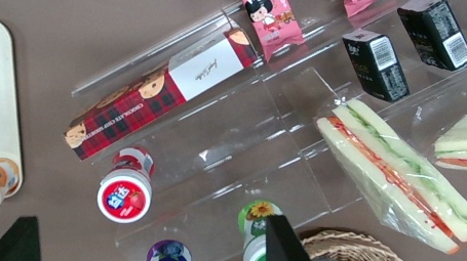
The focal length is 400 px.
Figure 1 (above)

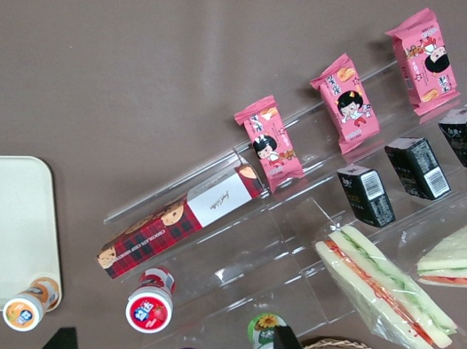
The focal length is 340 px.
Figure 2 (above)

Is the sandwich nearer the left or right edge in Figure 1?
right
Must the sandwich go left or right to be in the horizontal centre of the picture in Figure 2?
left
